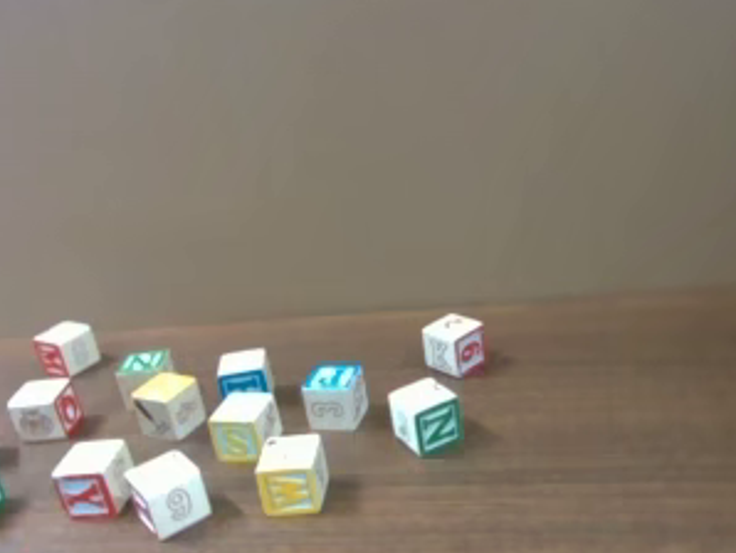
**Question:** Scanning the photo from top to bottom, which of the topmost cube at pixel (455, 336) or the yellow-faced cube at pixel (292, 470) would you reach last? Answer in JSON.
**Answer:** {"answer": "the yellow-faced cube"}

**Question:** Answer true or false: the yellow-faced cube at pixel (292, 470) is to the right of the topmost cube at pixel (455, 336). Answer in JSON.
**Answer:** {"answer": "false"}

